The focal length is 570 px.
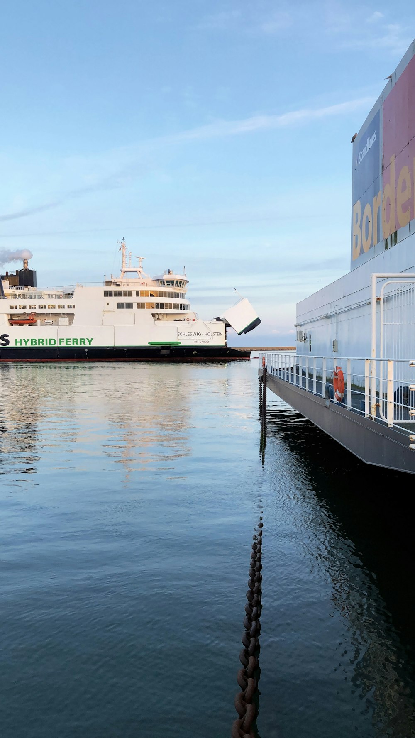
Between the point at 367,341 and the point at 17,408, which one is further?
the point at 17,408

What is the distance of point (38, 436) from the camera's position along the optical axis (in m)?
18.2

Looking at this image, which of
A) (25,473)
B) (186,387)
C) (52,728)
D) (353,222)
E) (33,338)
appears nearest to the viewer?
(52,728)

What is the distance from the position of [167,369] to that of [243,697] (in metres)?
57.0

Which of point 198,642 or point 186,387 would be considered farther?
point 186,387

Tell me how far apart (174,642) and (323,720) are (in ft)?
5.09

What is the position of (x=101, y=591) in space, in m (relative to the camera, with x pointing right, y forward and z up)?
(-1.17, 6.32, -2.46)

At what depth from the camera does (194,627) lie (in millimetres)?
5555

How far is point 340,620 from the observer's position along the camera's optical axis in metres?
5.78

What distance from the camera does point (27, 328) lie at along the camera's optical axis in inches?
3063

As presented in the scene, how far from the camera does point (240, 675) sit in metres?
3.40

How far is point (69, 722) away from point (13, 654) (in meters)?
1.12

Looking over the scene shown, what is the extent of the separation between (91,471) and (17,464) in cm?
220

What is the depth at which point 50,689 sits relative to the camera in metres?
4.62

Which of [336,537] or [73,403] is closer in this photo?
[336,537]

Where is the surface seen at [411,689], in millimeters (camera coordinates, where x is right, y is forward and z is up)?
(1668, 4664, -2617)

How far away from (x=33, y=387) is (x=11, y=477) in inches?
1072

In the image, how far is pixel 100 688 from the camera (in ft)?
15.2

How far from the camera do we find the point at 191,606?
236 inches

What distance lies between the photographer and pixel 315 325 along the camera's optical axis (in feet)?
93.7

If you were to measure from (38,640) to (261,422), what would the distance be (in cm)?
1414

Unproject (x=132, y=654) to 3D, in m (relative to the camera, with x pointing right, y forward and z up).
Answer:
(-0.67, 5.09, -2.54)

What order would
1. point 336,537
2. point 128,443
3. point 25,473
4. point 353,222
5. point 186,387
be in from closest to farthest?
1. point 336,537
2. point 25,473
3. point 128,443
4. point 353,222
5. point 186,387
